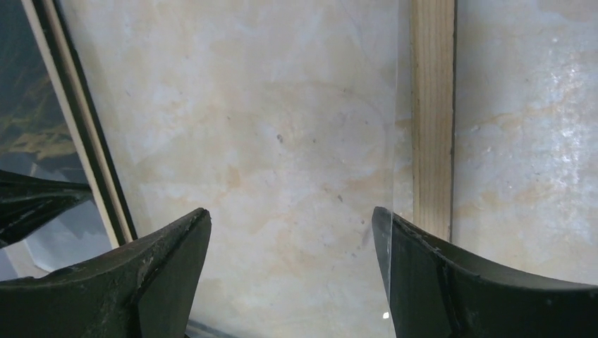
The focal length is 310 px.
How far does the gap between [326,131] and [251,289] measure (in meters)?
0.170

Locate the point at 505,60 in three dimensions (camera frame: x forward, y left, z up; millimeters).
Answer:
(135, -93, 50)

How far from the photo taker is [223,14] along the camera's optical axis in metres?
0.195

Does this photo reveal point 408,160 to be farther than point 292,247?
No

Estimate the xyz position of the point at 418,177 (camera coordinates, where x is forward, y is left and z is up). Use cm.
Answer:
(17.0, -6.7, -0.3)

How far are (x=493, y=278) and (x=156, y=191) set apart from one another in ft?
0.956

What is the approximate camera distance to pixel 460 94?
14.8 centimetres

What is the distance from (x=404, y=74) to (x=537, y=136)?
6.8 centimetres

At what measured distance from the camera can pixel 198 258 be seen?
13.1 cm

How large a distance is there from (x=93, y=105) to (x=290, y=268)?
247 millimetres

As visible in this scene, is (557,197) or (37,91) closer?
(557,197)

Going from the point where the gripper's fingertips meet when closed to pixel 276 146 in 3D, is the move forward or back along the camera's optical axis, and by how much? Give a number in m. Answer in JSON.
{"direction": "forward", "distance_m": 0.061}

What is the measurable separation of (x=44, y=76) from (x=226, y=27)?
0.815 ft

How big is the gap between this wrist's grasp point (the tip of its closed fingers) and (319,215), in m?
0.067

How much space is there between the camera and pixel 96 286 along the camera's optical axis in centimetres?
6.4

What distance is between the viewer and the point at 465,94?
147 millimetres

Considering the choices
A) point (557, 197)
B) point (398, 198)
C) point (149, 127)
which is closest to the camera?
point (557, 197)

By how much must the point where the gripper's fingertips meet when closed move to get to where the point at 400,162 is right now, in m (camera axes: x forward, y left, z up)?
(0.024, -0.062, 0.025)

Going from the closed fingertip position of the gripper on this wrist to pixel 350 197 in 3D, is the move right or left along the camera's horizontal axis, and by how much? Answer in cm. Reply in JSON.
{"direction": "right", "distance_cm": 3.7}

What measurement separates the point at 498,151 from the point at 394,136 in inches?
2.00

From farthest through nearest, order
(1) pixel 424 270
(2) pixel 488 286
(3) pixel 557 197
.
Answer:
(3) pixel 557 197 > (1) pixel 424 270 > (2) pixel 488 286

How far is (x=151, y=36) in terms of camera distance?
230 mm

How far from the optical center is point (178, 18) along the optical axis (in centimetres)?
21.3

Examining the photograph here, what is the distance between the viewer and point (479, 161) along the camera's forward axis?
15.4cm

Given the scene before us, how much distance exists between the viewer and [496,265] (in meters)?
0.083

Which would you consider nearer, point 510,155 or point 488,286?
point 488,286

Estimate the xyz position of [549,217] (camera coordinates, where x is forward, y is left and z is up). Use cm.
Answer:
(14.7, -12.2, -2.3)
